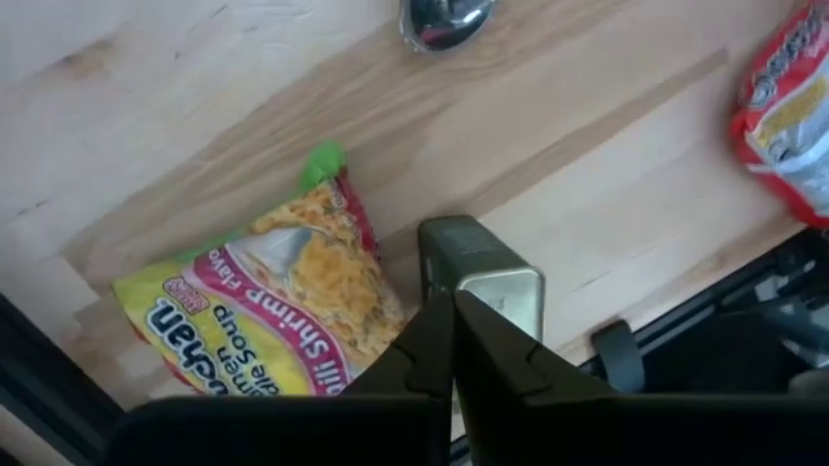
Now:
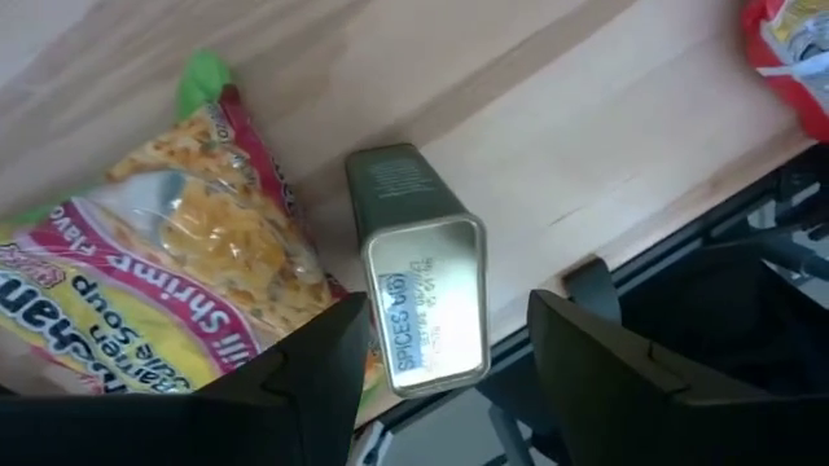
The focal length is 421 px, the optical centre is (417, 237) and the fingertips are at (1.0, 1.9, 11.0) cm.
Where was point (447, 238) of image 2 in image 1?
[516, 284]
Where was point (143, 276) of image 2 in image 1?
[268, 308]
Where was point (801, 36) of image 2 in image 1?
[777, 144]
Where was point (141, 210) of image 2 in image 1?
[277, 256]
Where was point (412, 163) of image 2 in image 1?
[479, 230]
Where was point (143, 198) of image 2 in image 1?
[279, 247]
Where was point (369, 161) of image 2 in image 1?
[444, 226]
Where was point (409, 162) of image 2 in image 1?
[476, 229]
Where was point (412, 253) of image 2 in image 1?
[490, 294]
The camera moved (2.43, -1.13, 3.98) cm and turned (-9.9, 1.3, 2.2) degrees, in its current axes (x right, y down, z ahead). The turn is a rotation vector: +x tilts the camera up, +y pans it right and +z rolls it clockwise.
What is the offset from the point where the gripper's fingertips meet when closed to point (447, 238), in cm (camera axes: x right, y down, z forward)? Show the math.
In image 1: (516, 284)
Lens distortion: small
With the camera's turn undone = (516, 284) rotated by (9.9, -1.3, -2.2) degrees = (506, 207)
Shift in x = 506 − 447 = 59 px
Pixels from centre = 506 − 417 = 89 px
Depth = (focal length × move right − pixels from centre × move ahead) ÷ shift = (421 × 2.43 − 89 × 3.98) ÷ 59 = (1023.03 − 354.22) ÷ 59 = 668.81 ÷ 59 = 11.3 cm
Right of the camera = (x − centre x) × depth ÷ focal length = (447 − 417) × 11.3 ÷ 421 = 0.8 cm
Down from the camera = (y − centre y) × depth ÷ focal length = (238 − 237) × 11.3 ÷ 421 = 0.0 cm
From the fingertips = (right, down, depth) − fingertips = (0.8, 0.0, 11.3) − (1.0, 1.9, 11.0) = (-0.2, -1.9, 0.3) cm
Is that point where the fingertips would close? maybe
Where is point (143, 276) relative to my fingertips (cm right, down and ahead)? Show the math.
In image 1: (268, 308)
Lens distortion: small
With the camera's turn undone = (268, 308) rotated by (9.9, -1.3, -2.2) degrees = (261, 241)
Shift in x = 261 − 143 = 118 px
Pixels from centre = 261 − 417 = -156 px
Depth = (focal length × move right − pixels from centre × move ahead) ÷ shift = (421 × 2.43 − (-156) × 3.98) ÷ 118 = (1023.03 − (-620.88)) ÷ 118 = 1643.91 ÷ 118 = 13.9 cm
Right of the camera ≈ -9.2 cm
Down from the camera ≈ 1.3 cm
From the fingertips = (right, down, depth) − fingertips = (-9.2, 1.3, 13.9) − (1.0, 1.9, 11.0) = (-10.2, -0.6, 2.9) cm
Is that point where the fingertips would close? no
